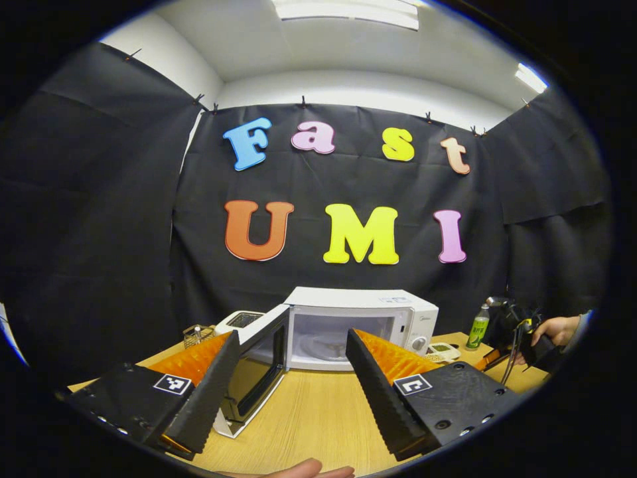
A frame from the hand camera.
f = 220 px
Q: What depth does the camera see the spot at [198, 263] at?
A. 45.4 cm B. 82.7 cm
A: B
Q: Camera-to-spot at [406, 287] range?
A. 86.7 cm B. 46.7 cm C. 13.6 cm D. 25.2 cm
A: A
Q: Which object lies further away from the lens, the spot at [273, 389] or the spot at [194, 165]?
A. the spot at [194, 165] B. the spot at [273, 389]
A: A
